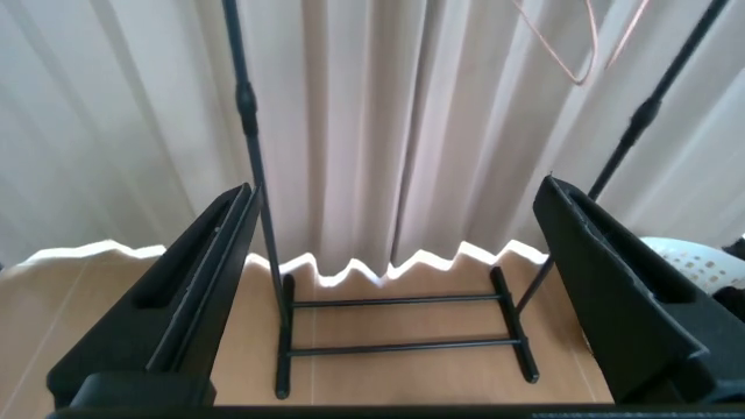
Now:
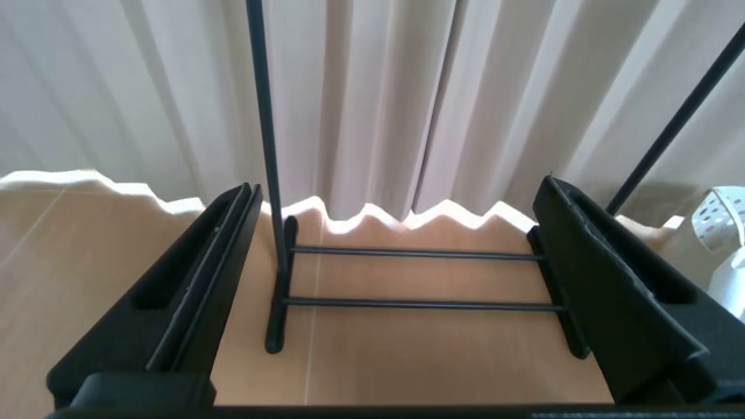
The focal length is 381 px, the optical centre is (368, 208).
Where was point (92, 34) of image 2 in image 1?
[118, 154]
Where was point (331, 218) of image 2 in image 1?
[321, 274]
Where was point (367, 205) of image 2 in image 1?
[352, 260]
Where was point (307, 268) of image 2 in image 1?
[305, 322]
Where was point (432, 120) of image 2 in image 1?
[401, 200]
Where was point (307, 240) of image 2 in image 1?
[303, 296]
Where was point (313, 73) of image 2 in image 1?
[301, 172]
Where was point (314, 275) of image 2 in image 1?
[311, 328]
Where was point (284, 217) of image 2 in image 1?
[282, 273]
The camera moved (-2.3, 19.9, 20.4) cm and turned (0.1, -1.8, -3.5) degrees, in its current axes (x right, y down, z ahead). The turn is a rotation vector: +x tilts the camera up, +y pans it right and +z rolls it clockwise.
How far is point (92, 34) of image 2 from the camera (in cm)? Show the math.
Same point in image 1: (118, 154)
Lens distortion: small
Without the rotation = (118, 154) rotated by (-0.1, 1.8, 3.5) degrees = (138, 141)
Disparity in y = 141 − 34 = 107 px
Pixels from centre = 141 − 208 = -67 px
Depth = (focal length × move down − pixels from centre × move ahead) / disparity = (381 × 19.9 − (-67) × 20.4) / 107 = (7581.9 − (-1366.8)) / 107 = 8948.7 / 107 = 83.6 cm
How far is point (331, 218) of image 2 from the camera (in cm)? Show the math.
Same point in image 1: (321, 274)
Lens distortion: small
Without the rotation = (321, 274) rotated by (-0.1, 1.8, 3.5) degrees = (329, 272)
Disparity in y = 272 − 218 = 54 px
Pixels from centre = 272 − 208 = 64 px
Depth = (focal length × move down − pixels from centre × move ahead) / disparity = (381 × 19.9 − 64 × 20.4) / 54 = (7581.9 − 1305.6) / 54 = 6276.3 / 54 = 116.2 cm
